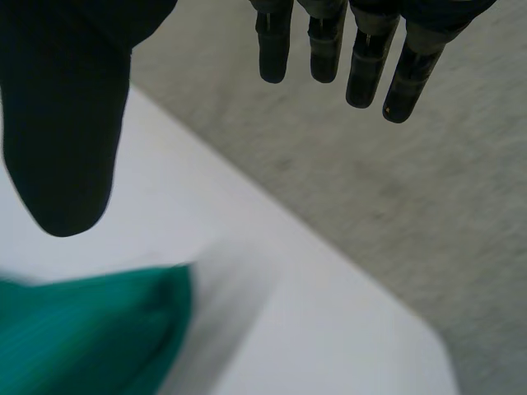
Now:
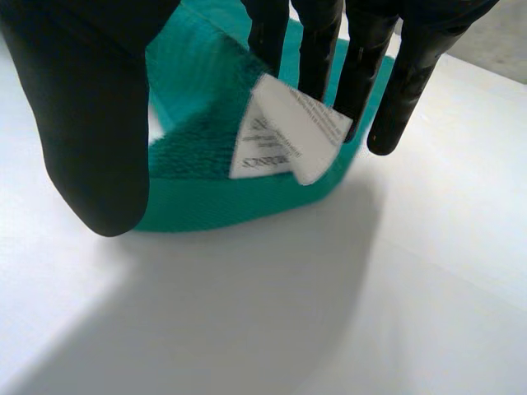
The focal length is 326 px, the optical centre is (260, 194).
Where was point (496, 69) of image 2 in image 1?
[378, 280]
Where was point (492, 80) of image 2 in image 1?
[369, 296]
